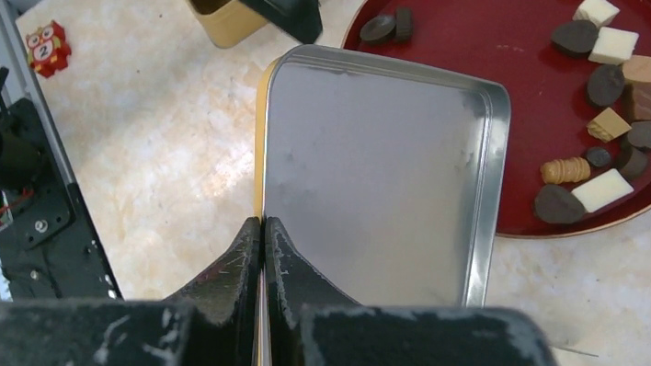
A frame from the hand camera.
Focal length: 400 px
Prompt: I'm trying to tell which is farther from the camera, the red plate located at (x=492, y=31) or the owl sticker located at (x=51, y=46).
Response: the owl sticker

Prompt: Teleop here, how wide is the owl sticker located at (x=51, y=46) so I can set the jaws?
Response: 2.2 in

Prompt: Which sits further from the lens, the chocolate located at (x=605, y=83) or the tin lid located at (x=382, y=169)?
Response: the chocolate

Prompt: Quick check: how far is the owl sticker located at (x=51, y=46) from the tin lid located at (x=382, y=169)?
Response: 19.9 in

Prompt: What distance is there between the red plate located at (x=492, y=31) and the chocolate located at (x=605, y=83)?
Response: 4.2 in

